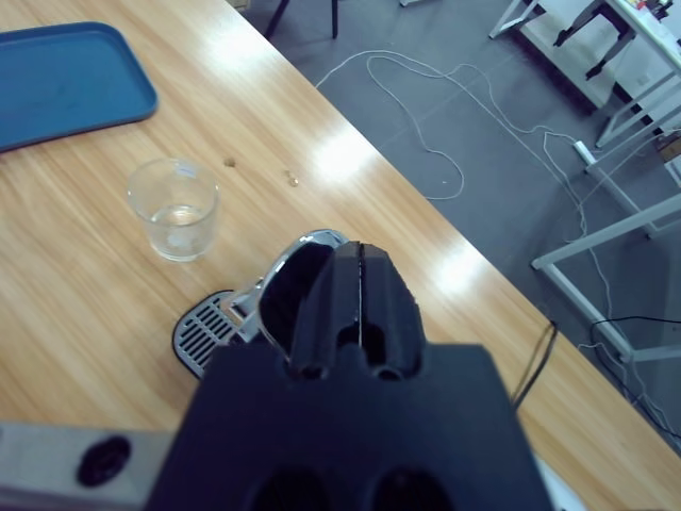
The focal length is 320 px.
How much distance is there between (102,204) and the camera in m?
0.329

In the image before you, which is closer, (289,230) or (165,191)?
(165,191)

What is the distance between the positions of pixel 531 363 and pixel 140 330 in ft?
1.644

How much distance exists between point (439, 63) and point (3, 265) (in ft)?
8.265

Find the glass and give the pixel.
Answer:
(176, 208)

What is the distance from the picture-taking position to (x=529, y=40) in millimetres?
2878

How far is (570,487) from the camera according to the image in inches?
16.11

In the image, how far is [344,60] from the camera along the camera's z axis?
1.775 m

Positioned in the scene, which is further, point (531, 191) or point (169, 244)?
point (531, 191)

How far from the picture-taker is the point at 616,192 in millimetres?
2334

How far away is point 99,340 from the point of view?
28.5cm

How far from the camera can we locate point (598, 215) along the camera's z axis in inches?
84.72

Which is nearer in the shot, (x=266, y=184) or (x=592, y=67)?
(x=266, y=184)

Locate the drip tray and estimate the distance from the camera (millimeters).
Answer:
(208, 335), 296 millimeters

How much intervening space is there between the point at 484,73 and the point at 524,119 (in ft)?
1.479

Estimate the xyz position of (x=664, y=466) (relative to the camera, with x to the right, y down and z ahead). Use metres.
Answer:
(0.513, 0.319, 0.486)

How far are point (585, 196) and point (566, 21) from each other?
217.2 cm

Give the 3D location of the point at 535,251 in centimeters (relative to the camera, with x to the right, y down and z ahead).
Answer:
(104.0, -10.5, 175.9)

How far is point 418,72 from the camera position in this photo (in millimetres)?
1999
